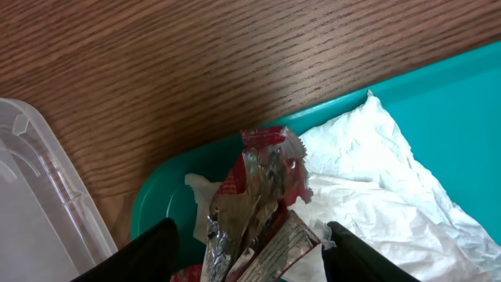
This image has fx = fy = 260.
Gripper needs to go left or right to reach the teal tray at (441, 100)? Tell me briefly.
Should be right.
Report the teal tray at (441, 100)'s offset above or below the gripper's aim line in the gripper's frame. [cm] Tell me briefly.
The gripper should go 3.3 centimeters up.
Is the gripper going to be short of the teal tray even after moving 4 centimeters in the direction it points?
Yes
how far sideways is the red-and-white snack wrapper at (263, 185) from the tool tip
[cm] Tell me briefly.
0.5 centimeters to the right, roughly.
